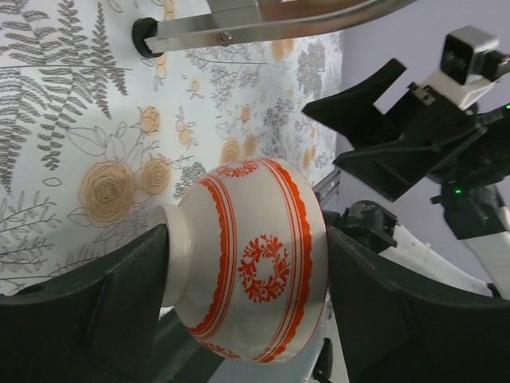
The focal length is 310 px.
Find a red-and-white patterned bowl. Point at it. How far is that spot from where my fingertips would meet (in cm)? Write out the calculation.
Where the fingertips would meet: at (245, 232), depth ~ 14.9 cm
Red-and-white patterned bowl: at (247, 283), depth ~ 12.6 cm
Forward = object depth - fingertip depth = 12.6 - 14.9 = -2.3 cm
Right of the fingertips ~ 0.1 cm
Down from the fingertips ~ 1.8 cm
Total distance = sqrt(forward**2 + right**2 + down**2) = sqrt((-2.3)**2 + 0.1**2 + 1.8**2) = 2.9 cm
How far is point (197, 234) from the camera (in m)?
0.134
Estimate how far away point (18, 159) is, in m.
0.144
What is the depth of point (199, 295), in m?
0.131
